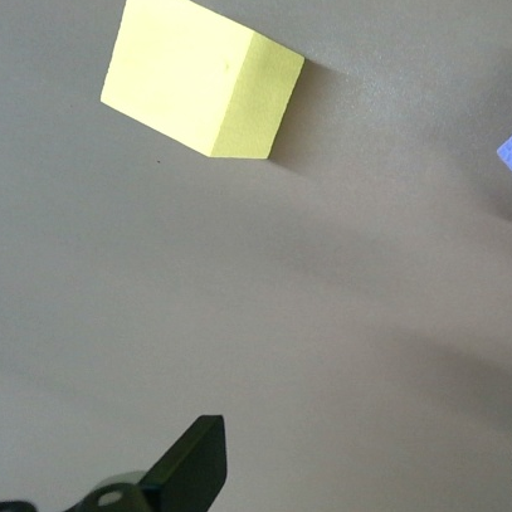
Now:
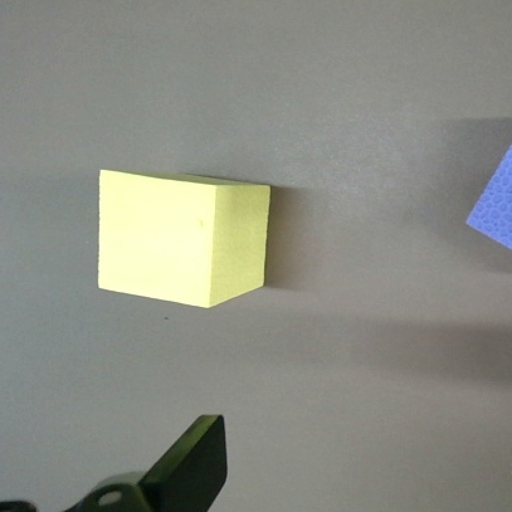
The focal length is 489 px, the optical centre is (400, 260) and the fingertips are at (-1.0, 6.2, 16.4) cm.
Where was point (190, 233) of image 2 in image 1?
[213, 73]
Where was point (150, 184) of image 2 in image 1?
[184, 6]
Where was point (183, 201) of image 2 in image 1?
[214, 37]
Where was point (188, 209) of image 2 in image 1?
[217, 47]
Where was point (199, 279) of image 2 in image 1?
[207, 124]
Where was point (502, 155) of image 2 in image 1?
out of view
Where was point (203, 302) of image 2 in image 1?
[204, 149]
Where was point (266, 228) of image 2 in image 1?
[287, 100]
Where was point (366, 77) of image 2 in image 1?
out of view
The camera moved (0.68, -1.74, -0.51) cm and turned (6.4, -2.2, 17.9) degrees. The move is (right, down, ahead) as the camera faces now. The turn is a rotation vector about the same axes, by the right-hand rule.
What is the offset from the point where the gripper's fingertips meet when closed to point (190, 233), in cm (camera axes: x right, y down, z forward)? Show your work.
Same point in image 1: (213, 73)
Lens distortion: small
With the camera's turn undone = (213, 73) rotated by (-6.4, 2.2, -17.9) degrees = (201, 195)
Disparity in y = 195 − 233 = -38 px
Pixels from centre = 195 − 260 = -65 px
Depth = (focal length × move down − pixels from centre × move ahead) / disparity = (489 × (-1.74) − (-65) × (-0.51)) / (-38) = (-850.86 − 33.15) / (-38) = -884.01 / (-38) = 23.3 cm
Right of the camera = (x − centre x) × depth / focal length = (190 − 400) × 23.3 / 489 = -10.0 cm
Down from the camera = (y − centre y) × depth / focal length = (233 − 260) × 23.3 / 489 = -1.3 cm
From the fingertips = (right, down, depth) − fingertips = (-10.0, -1.3, 23.3) − (-1.0, 6.2, 16.4) = (-9.0, -7.5, 6.9) cm
Would closing now pinch that exact spot? no
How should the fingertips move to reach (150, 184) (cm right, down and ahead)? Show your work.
Same point in image 1: (184, 6)
Lens distortion: small
With the camera's turn undone = (184, 6) rotated by (-6.4, 2.2, -17.9) degrees = (159, 144)
Disparity in y = 144 − 184 = -40 px
Pixels from centre = 144 − 260 = -116 px
Depth = (focal length × move down − pixels from centre × move ahead) / disparity = (489 × (-1.74) − (-116) × (-0.51)) / (-40) = (-850.86 − 59.16) / (-40) = -910.02 / (-40) = 22.8 cm
Right of the camera ≈ -11.8 cm
Down from the camera ≈ -3.6 cm
From the fingertips = (right, down, depth) − fingertips = (-11.8, -3.6, 22.8) − (-1.0, 6.2, 16.4) = (-10.8, -9.8, 6.4) cm
Would closing now pinch that exact spot? no
